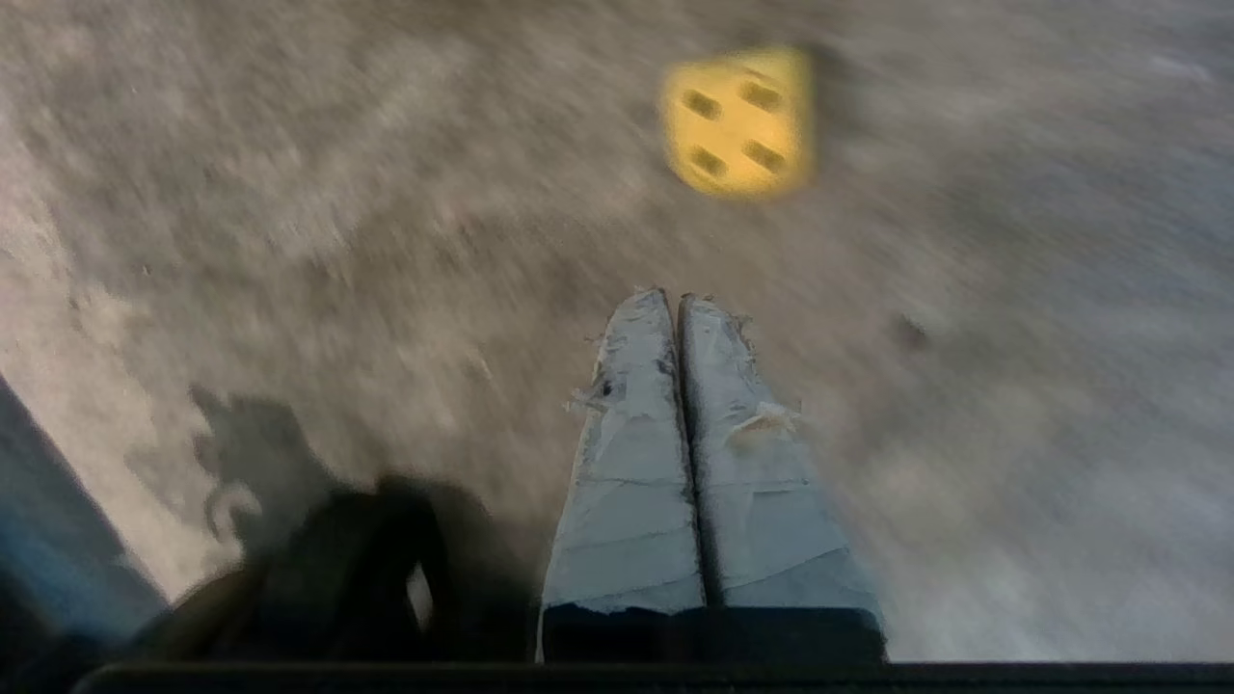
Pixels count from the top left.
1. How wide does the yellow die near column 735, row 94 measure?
5.6 cm
